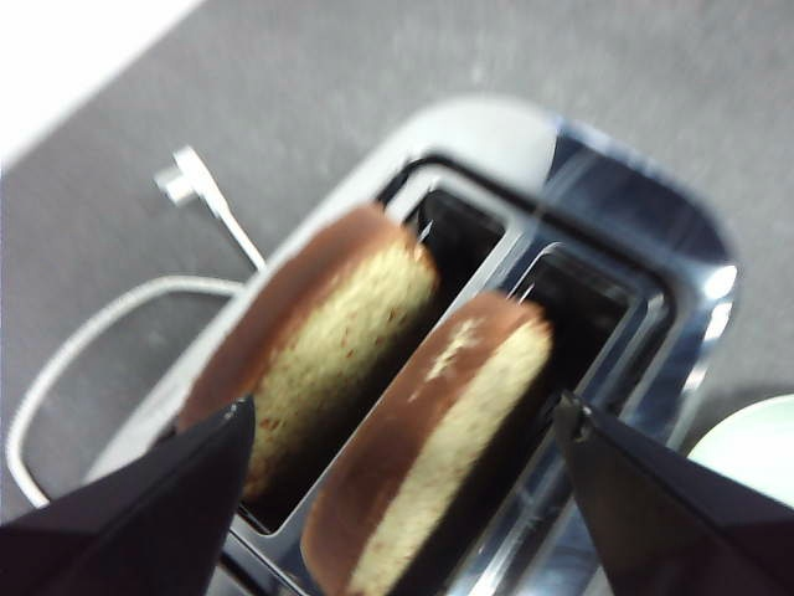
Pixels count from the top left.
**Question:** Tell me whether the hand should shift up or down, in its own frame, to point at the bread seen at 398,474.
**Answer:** down

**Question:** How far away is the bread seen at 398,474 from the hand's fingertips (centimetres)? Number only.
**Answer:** 3.2

